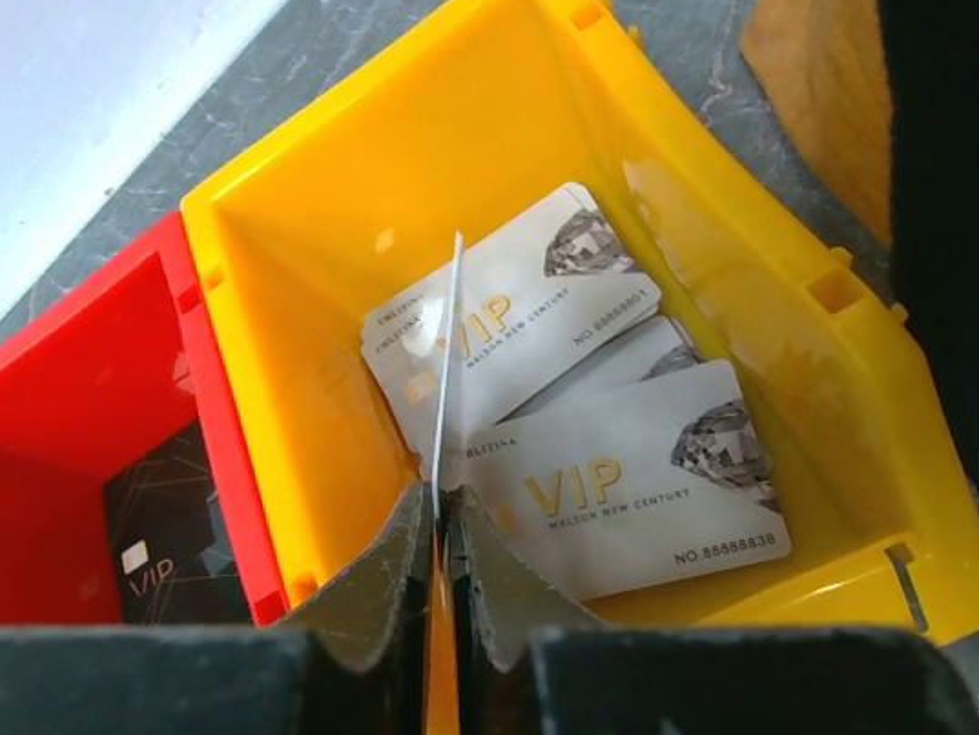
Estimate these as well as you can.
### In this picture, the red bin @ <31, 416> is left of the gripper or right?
Left

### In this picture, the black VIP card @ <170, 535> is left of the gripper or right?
Left

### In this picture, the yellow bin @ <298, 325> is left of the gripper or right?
Left

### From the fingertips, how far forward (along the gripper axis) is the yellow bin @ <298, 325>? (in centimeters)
6.6 cm

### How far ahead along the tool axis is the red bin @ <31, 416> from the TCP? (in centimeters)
7.1 cm

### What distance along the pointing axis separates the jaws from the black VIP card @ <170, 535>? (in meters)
0.048 m

